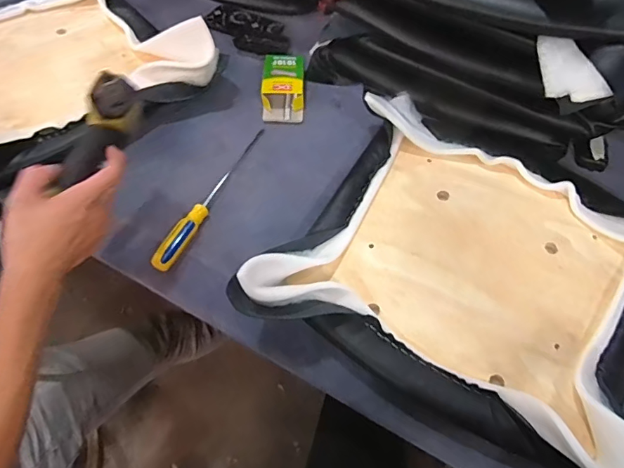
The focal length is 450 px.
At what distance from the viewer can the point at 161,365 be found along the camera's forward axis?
37.55 inches

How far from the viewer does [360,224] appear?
658mm

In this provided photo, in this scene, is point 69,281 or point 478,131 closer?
point 478,131

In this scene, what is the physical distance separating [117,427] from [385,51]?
1263 mm

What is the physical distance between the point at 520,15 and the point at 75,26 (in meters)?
0.838

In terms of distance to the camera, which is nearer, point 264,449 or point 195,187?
point 195,187

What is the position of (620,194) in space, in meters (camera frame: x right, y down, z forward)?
(0.547, -0.070, 0.757)

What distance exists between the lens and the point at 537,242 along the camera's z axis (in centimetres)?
64.0

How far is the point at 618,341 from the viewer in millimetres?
563

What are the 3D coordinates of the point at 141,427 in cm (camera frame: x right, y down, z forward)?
(-46.4, 53.2, 130.5)

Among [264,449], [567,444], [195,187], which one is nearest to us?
[567,444]

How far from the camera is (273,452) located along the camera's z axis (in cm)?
127.9

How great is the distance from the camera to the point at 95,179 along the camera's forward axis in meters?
0.519

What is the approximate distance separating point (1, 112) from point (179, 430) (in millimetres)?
912

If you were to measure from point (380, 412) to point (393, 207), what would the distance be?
286mm

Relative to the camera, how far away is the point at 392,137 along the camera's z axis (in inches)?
29.35

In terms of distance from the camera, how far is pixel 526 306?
58.4 centimetres

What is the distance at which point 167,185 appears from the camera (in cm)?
75.1

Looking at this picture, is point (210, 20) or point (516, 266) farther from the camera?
point (210, 20)

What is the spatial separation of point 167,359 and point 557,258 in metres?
0.766

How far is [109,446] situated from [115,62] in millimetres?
1055

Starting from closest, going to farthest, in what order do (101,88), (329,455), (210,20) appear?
(101,88) < (329,455) < (210,20)

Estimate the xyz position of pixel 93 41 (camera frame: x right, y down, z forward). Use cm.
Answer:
(-42.1, -37.4, 90.4)
